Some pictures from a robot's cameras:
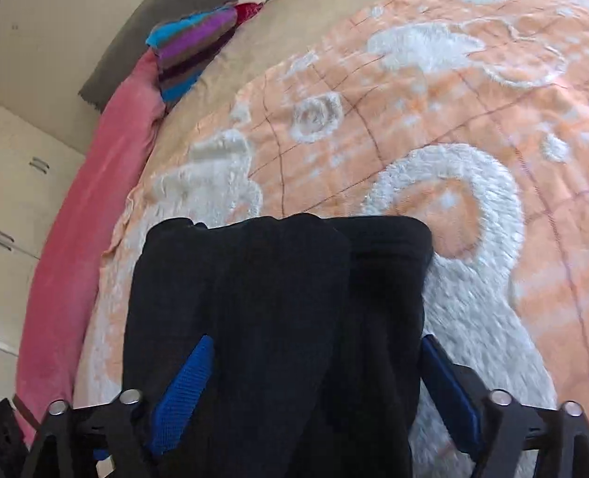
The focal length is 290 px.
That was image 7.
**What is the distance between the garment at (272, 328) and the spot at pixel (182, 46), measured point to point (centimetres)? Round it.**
Best guess: 104 cm.

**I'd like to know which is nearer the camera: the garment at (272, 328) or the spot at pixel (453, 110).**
That would be the garment at (272, 328).

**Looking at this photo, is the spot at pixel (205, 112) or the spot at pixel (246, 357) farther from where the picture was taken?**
Farther: the spot at pixel (205, 112)

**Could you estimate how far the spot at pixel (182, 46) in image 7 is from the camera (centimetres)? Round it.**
Roughly 77 cm from the viewpoint.

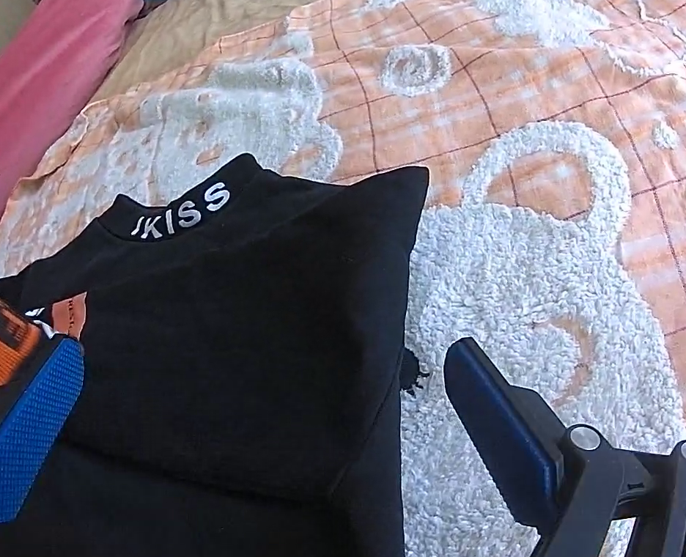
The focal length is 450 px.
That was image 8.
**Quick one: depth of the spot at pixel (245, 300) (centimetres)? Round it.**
Looks like 25 cm.

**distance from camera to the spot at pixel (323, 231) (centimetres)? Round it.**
Close to 23 cm.

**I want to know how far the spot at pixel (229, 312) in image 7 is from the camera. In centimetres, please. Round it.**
Its depth is about 14 cm.

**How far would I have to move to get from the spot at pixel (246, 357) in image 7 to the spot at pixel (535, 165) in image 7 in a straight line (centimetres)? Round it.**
approx 17 cm

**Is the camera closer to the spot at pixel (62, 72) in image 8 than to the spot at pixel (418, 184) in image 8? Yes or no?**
No

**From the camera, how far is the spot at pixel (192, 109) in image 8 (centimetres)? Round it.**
Estimated at 42 cm.

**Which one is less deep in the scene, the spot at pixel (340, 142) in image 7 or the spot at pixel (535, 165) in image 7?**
The spot at pixel (535, 165) in image 7 is nearer the lens.

